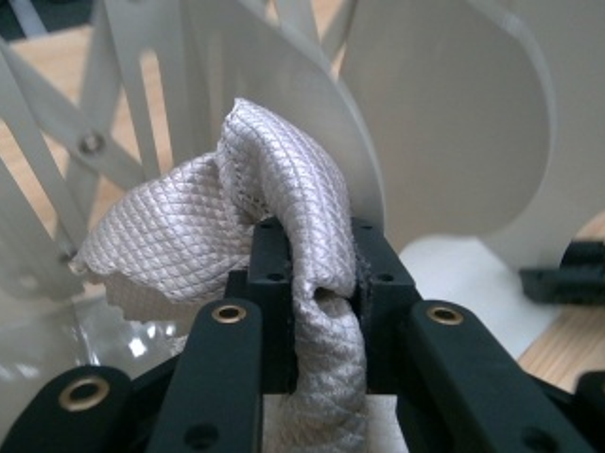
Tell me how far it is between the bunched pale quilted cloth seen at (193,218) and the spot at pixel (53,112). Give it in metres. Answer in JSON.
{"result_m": 0.063}
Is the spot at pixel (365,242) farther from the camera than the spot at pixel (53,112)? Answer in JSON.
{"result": false}
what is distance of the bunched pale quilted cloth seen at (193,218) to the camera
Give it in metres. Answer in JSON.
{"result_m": 0.114}
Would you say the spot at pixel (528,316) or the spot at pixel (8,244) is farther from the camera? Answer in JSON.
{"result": "spot at pixel (528,316)"}
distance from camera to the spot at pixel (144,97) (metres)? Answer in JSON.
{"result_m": 0.140}
